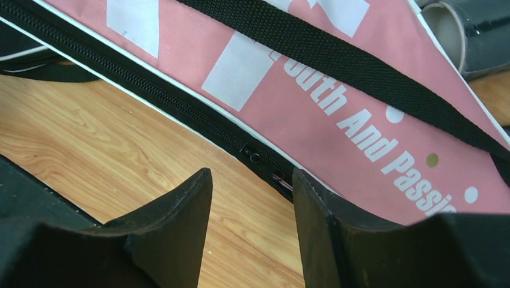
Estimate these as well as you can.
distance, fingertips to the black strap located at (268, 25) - 3.3in
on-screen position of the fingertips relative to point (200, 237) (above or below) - above
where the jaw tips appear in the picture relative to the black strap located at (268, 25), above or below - below
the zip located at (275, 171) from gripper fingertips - 1.1in
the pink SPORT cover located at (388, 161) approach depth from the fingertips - 0.7in
